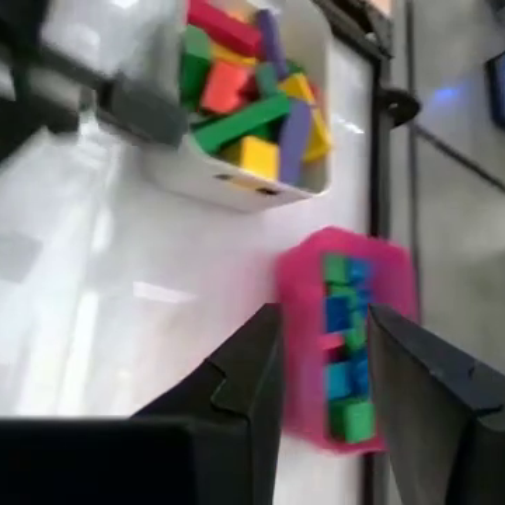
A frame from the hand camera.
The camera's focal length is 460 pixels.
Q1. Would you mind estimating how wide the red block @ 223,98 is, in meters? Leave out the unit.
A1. 0.028

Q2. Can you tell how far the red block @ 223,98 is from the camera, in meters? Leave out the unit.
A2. 0.322

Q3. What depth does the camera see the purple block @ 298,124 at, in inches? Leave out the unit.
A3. 14.3

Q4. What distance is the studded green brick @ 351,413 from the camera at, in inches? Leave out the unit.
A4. 14.9

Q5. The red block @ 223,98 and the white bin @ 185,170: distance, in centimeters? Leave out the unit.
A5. 5.8

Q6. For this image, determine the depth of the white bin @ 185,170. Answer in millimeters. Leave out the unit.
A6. 335

